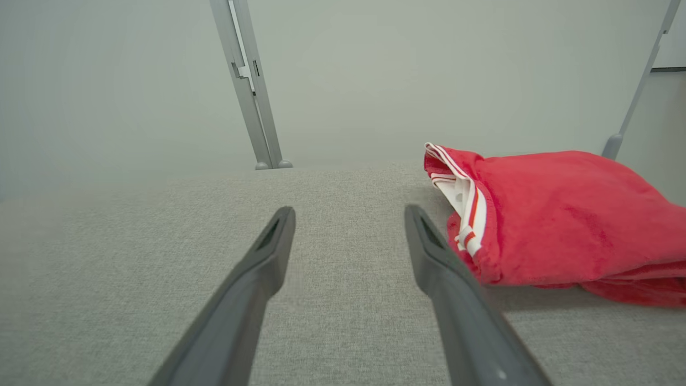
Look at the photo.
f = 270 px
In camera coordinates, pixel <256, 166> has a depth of 793 mm.
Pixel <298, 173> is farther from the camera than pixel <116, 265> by 148 mm.
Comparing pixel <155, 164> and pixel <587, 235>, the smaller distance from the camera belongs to pixel <587, 235>.
